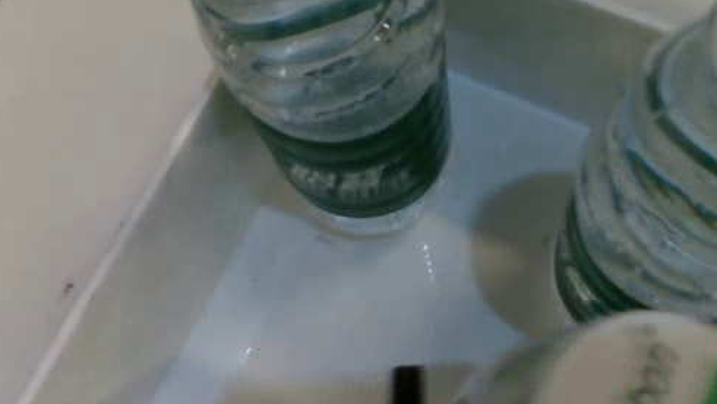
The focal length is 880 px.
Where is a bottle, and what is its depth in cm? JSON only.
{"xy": [318, 5], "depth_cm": 18.7}
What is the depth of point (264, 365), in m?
0.316
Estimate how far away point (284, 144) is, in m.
0.246
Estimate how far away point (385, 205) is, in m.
0.286
